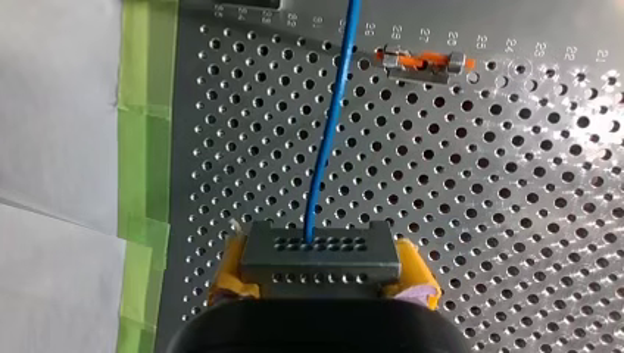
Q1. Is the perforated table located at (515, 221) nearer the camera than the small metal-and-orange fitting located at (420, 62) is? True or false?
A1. False

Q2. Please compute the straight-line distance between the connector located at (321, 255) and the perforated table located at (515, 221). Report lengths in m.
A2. Around 0.270 metres

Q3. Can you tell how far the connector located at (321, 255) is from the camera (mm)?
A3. Around 116 millimetres

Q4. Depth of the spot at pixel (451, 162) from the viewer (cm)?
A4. Around 34.0 centimetres

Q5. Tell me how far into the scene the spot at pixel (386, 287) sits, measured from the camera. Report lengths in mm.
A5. Around 115 millimetres

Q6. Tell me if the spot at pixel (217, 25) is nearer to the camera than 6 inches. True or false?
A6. False

